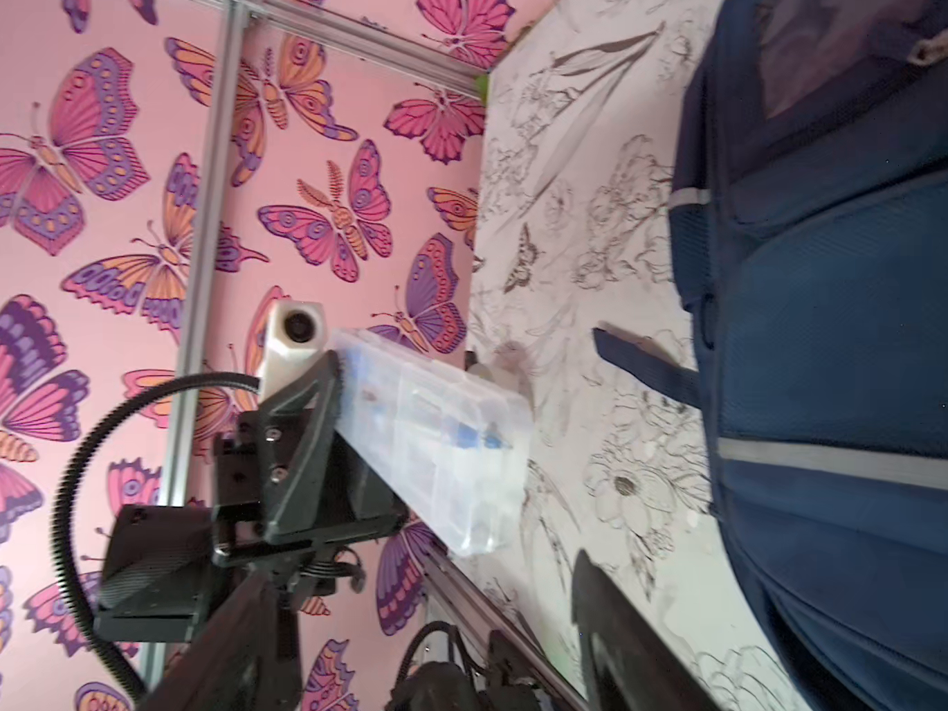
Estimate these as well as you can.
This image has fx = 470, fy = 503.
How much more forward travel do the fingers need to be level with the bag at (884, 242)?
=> About 0.113m
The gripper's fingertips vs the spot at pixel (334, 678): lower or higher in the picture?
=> Higher
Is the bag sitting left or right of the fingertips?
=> Right
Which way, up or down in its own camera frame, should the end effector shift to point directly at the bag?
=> Up
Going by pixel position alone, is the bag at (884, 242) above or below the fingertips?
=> Above
